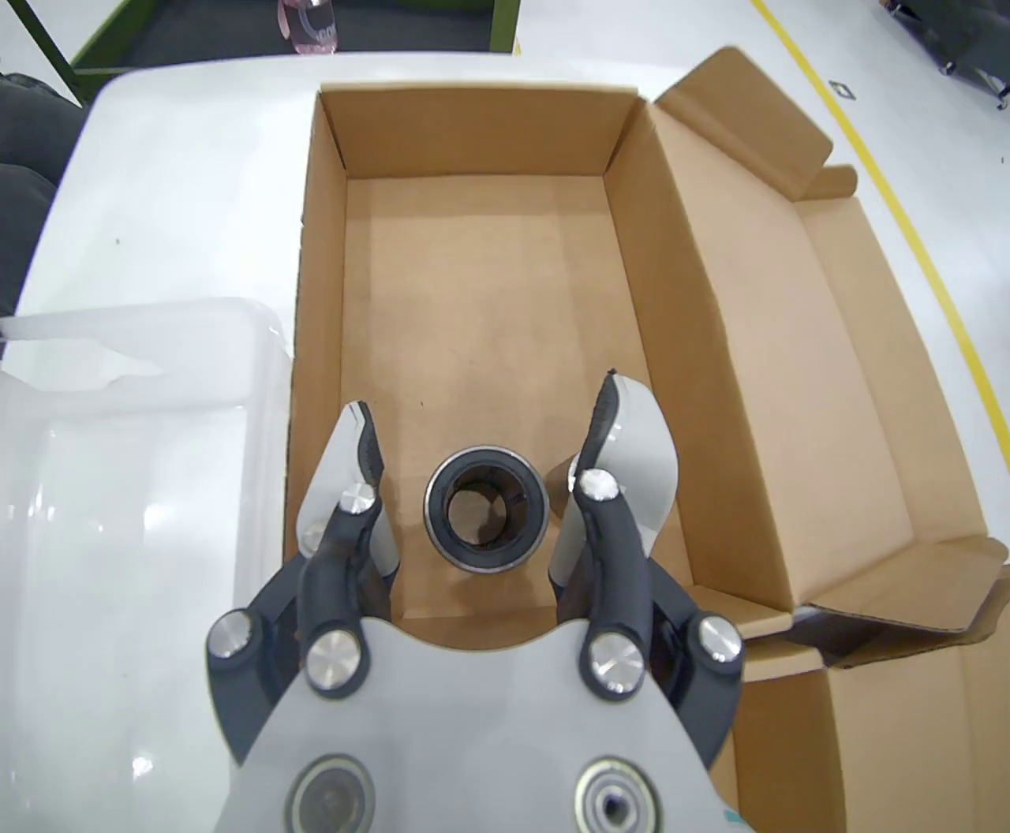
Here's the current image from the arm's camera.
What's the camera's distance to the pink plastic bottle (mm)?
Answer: 559 millimetres
